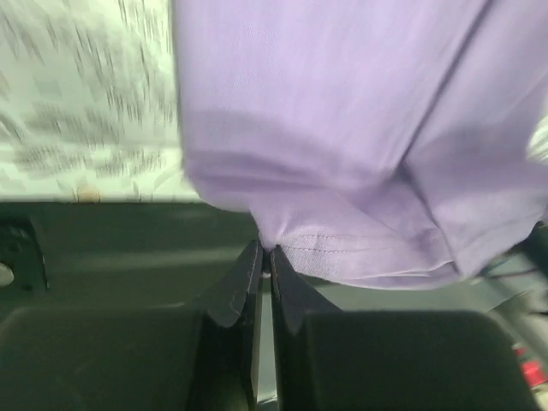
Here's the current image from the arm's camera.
**Question:** Depth reading at point (487, 114)? In m, please.
**Answer:** About 0.221 m

**Question:** Next: depth of point (200, 201) minus depth of point (251, 275). In m, please.
**Answer:** About 0.106 m

**Question:** Distance between point (293, 95) and point (200, 201) please
In m, please.
**Answer:** About 0.084 m

**Question:** is point (219, 24) nearer to camera compared to point (459, 26)
(yes/no)
**Answer:** Yes

**Question:** Check whether the distance from the camera to point (60, 85) exceeds 0.29 m. (yes/no)
**Answer:** No

**Question:** does the camera sit more than 0.4 m from point (293, 95)
(yes/no)
**Answer:** No

**Question:** How much distance lies between point (60, 85) and point (459, 26), point to point? In m, please.
**Answer:** About 0.191 m

